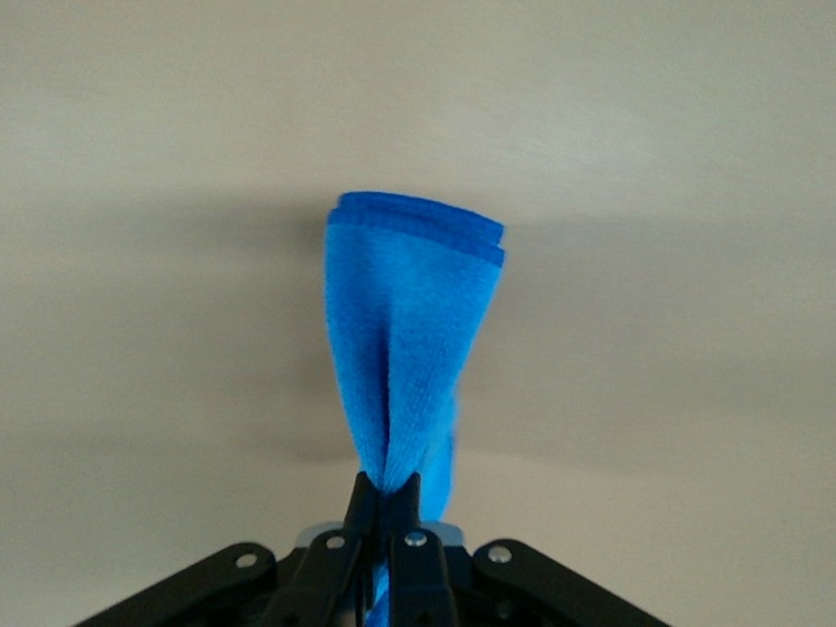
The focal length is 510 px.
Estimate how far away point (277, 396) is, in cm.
30.9
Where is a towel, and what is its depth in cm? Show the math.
Pixel: (413, 264)
Endpoints: (363, 469), (425, 199)
Apparent span = √((425 - 363)² + (469 - 199)²) = 277 px
True span ≈ 8.5 cm
Depth = focal length × true span / apparent span = 510 × 8.5 / 277 = 15.6 cm
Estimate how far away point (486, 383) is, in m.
0.301
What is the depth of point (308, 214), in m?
0.282
